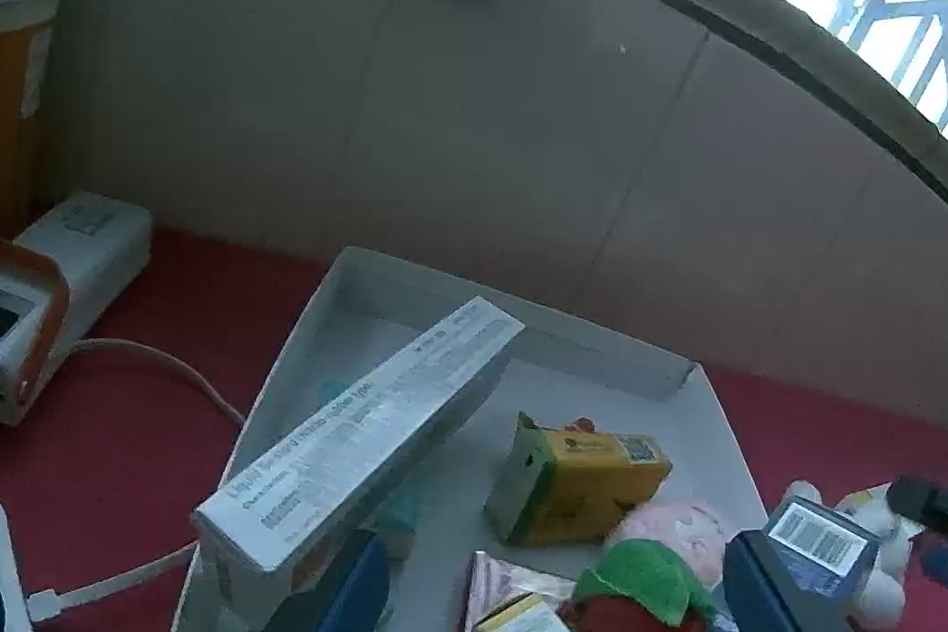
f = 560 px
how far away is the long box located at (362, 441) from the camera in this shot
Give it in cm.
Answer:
Somewhere near 16.8 centimetres.
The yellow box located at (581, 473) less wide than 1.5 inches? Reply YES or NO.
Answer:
NO
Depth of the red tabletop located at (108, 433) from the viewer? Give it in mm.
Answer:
191 millimetres, roughly.
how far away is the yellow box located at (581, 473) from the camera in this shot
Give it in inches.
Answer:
The yellow box located at (581, 473) sits about 9.3 inches away.
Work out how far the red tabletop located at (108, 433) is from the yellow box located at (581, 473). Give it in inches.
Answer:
8.6 inches or so.
